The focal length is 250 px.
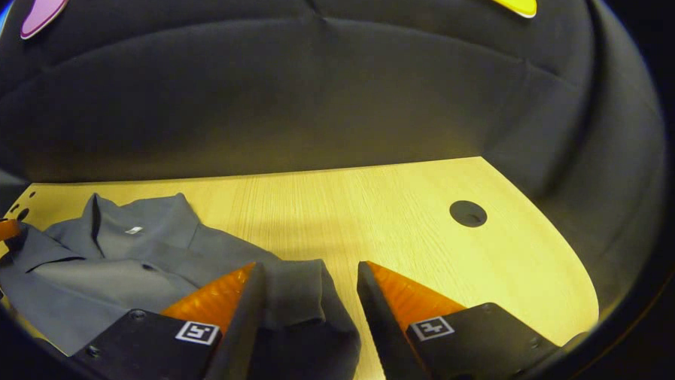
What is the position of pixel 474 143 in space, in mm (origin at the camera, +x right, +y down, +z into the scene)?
(235, -81, 356)

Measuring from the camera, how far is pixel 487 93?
26.9cm

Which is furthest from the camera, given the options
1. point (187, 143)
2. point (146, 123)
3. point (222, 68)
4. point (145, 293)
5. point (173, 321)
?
point (187, 143)

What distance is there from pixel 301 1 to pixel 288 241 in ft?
0.848

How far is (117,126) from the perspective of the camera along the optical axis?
194mm

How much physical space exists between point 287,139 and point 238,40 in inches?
5.71

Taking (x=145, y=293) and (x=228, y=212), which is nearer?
(x=145, y=293)

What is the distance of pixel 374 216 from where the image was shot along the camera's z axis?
0.892 feet

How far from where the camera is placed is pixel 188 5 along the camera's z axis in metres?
0.116

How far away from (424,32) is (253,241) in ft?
0.999

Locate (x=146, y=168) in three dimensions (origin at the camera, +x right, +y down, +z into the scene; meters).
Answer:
(-0.272, -0.028, 0.267)

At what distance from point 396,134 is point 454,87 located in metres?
0.108

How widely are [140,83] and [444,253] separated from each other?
374 mm

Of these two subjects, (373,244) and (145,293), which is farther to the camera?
(373,244)

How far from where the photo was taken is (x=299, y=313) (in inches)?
6.11

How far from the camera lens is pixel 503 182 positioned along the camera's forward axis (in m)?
0.326

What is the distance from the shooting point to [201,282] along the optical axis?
0.176 meters

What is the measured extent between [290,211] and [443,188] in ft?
0.682

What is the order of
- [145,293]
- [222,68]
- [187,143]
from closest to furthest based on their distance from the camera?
[145,293] < [222,68] < [187,143]

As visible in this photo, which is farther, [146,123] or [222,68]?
[146,123]

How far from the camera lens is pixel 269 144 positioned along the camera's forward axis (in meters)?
0.282

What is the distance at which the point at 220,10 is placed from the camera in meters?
0.132

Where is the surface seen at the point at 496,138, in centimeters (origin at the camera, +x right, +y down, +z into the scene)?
(29.0, -9.2, 35.8)
